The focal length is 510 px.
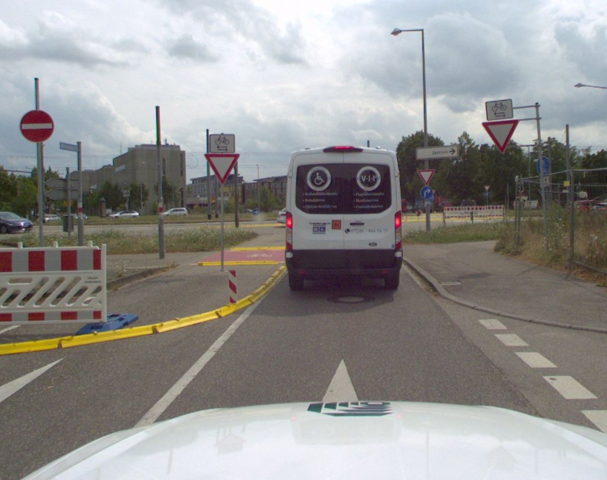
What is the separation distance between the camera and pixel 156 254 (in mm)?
17531

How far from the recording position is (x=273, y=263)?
1368 centimetres

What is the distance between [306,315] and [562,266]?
18.8ft

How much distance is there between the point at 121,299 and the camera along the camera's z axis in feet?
28.5

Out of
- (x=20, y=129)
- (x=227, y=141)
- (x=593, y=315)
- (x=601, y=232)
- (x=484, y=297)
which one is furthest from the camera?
(x=227, y=141)

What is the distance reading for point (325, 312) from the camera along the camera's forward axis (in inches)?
287

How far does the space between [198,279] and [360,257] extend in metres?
4.66

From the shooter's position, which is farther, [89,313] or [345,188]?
[345,188]

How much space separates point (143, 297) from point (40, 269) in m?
2.57

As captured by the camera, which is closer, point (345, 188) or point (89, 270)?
point (89, 270)

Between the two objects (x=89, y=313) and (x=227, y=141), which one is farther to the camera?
(x=227, y=141)

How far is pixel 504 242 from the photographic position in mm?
14117

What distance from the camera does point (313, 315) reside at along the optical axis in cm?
713

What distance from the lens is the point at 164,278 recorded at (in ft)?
37.0

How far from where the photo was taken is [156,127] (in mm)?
15489

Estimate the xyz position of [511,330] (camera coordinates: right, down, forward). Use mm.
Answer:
(2502, 1057, 5926)

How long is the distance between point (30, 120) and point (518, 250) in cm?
1119

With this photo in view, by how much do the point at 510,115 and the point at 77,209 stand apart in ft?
41.0

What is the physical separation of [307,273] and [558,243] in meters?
5.65

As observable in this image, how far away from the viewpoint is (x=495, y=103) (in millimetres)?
11197

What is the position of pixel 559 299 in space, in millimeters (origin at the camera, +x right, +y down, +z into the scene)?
(3832, 868, 7282)

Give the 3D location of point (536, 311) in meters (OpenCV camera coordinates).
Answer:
(3.22, 0.97, 6.75)

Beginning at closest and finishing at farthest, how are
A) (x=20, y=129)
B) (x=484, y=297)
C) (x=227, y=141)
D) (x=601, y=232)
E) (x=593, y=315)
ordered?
(x=593, y=315) → (x=484, y=297) → (x=601, y=232) → (x=20, y=129) → (x=227, y=141)
